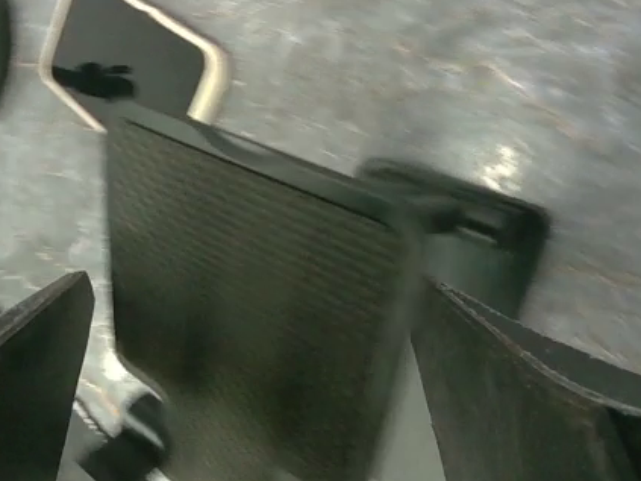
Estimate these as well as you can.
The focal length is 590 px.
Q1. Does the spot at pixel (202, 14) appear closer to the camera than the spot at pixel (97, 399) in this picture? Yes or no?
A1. Yes

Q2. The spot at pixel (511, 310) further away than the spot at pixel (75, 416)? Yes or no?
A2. No

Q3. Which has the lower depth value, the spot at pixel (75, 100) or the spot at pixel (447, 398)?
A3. spot at pixel (447, 398)

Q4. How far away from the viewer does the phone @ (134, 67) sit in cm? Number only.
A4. 31.0

